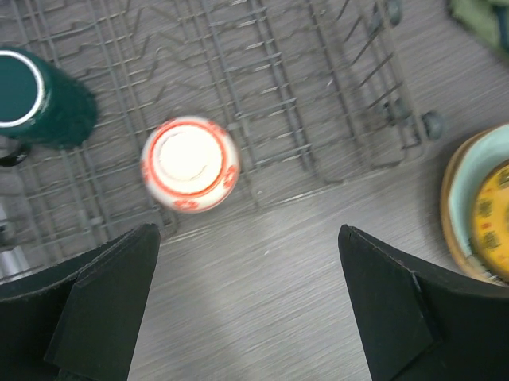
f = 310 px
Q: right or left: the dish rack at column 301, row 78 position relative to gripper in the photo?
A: right
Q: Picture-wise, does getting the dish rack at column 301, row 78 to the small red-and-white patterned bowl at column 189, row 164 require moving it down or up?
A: down
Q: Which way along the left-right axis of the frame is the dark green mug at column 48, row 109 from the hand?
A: left
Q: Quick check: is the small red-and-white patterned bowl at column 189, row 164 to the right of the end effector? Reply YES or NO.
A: NO
